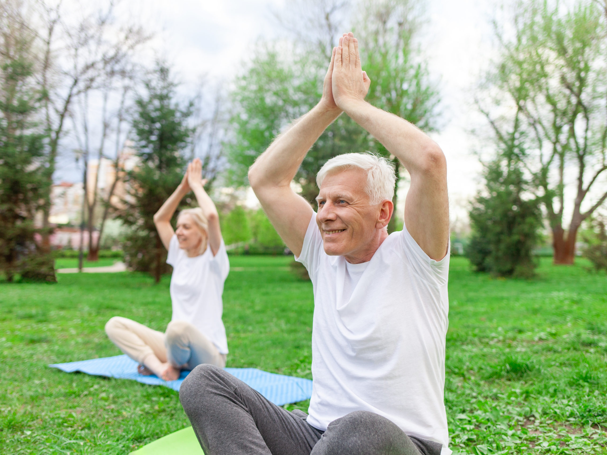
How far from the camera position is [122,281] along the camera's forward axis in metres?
14.4

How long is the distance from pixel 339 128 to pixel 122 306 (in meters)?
9.01

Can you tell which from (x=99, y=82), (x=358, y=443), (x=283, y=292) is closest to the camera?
(x=358, y=443)

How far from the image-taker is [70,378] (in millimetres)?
4295

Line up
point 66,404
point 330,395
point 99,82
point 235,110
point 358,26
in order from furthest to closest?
point 235,110 > point 358,26 > point 99,82 > point 66,404 > point 330,395

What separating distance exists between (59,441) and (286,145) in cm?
235

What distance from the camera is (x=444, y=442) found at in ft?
5.49

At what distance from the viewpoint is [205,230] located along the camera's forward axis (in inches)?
176

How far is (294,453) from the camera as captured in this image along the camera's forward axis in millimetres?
1734

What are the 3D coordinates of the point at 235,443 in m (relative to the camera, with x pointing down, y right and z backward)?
(0.73, -0.23, -1.58)

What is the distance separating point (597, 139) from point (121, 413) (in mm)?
22307

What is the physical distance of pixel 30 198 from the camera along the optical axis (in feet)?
41.4

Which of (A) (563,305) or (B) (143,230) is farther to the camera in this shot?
(B) (143,230)

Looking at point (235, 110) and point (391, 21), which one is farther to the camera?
point (235, 110)

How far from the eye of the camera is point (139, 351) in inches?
172

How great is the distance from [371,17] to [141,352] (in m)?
18.5

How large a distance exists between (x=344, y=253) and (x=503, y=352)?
3848mm

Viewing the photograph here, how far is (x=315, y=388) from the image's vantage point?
1.82 meters

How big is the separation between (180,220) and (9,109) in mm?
10702

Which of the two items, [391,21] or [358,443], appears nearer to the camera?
[358,443]

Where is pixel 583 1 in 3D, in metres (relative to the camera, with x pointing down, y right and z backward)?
(-7.65, 9.47, -16.26)

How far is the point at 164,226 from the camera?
4.73 meters

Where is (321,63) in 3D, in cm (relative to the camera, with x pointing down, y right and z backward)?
(-675, 73, -1945)
